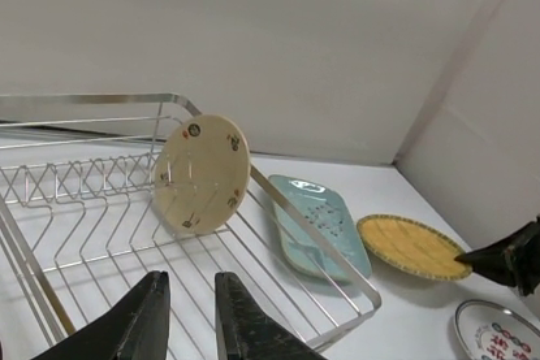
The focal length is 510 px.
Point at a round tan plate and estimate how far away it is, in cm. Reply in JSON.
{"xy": [203, 163], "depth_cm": 62.9}
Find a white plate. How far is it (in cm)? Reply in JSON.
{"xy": [493, 334], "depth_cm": 72.2}
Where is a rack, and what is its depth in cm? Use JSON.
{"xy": [63, 182], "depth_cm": 65.8}
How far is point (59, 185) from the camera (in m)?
0.651
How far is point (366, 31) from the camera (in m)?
0.841
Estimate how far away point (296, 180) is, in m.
0.819
